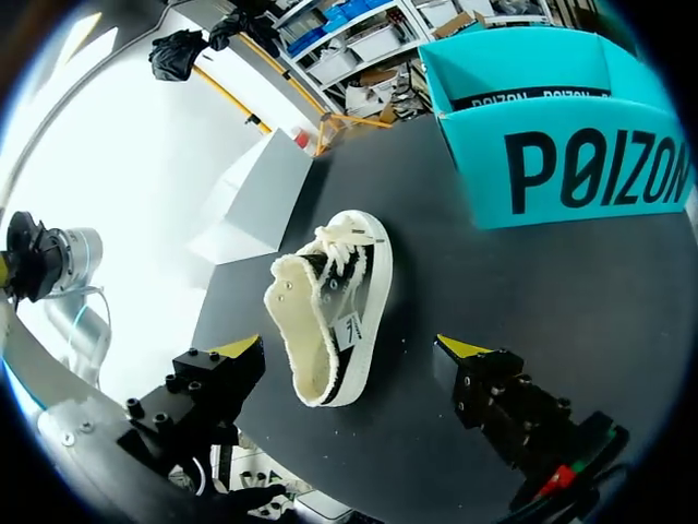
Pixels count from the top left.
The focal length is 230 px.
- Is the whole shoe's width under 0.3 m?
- Yes
